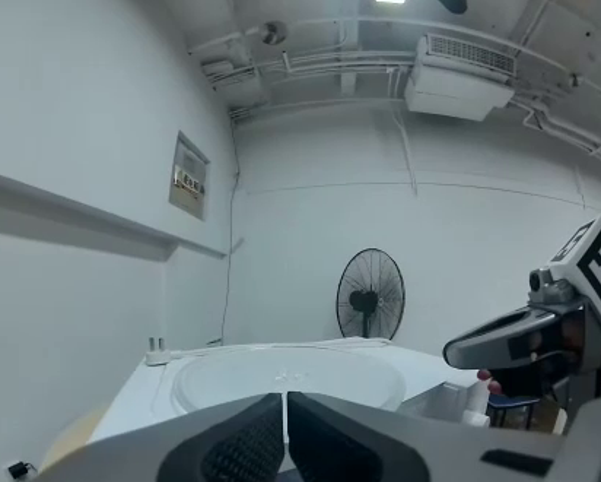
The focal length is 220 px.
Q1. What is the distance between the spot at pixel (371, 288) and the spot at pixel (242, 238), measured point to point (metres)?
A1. 1.229 m or so.

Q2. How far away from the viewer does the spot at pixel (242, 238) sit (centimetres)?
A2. Depth: 205.4 cm.

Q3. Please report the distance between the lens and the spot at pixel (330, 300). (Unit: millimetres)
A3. It's roughly 1826 mm from the lens.

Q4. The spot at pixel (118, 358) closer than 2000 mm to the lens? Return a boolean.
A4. True

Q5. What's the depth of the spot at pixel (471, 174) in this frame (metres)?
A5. About 1.965 m.

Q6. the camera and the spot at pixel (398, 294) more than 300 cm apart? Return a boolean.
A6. False

